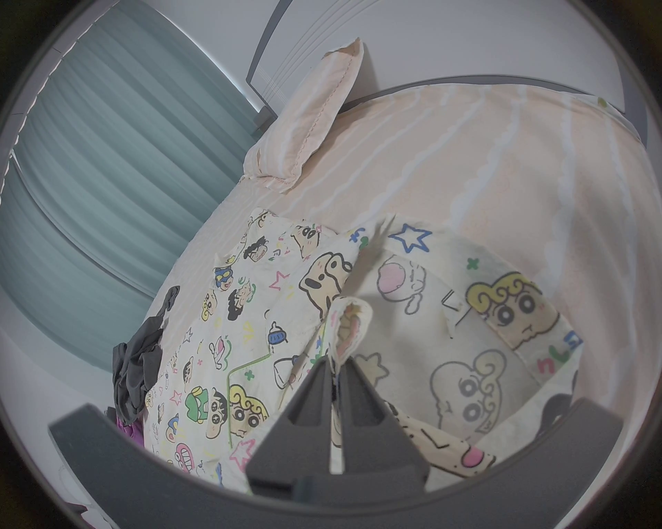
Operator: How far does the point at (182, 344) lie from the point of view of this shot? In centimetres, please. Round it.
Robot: Roughly 24 cm.
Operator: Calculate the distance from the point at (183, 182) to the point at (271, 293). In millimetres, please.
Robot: Roughly 1476 mm.
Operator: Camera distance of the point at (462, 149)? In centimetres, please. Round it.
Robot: Roughly 14 cm.
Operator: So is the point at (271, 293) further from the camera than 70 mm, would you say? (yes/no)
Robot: Yes.
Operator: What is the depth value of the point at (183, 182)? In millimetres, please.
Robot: Roughly 1017 mm.
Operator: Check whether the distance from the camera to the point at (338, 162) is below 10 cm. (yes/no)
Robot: No.
